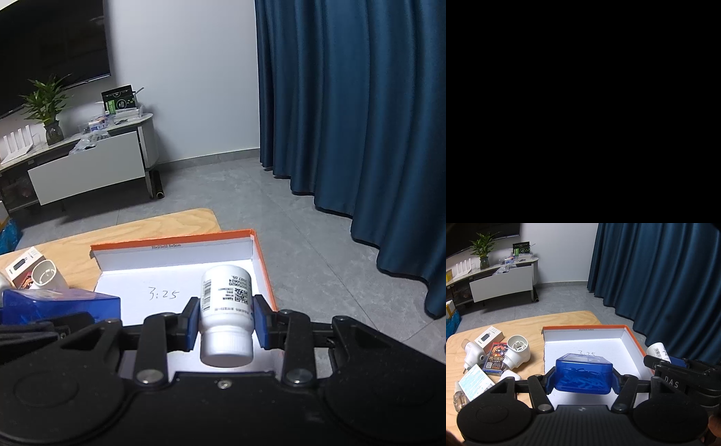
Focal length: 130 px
Which is closest to the camera between the card pack near [496, 358] and the tray near [631, 336]? Answer in a sentence.
Of the two, the card pack near [496, 358] and the tray near [631, 336], the one nearest the camera is the card pack.
Which is nearest the camera out of the white charger box near [489, 337] and the wooden table near [528, 326]? Answer in a sentence.
Between the white charger box near [489, 337] and the wooden table near [528, 326], the one closer to the camera is the white charger box.
Looking at this photo, would you say the surface at [507, 312] is nearer to the camera than the surface at [563, 363]?
Nope
Find the distance between the surface at [508, 258] and the camera. Answer in a sentence.
The estimated depth of the surface at [508, 258] from the camera is 0.884 m.
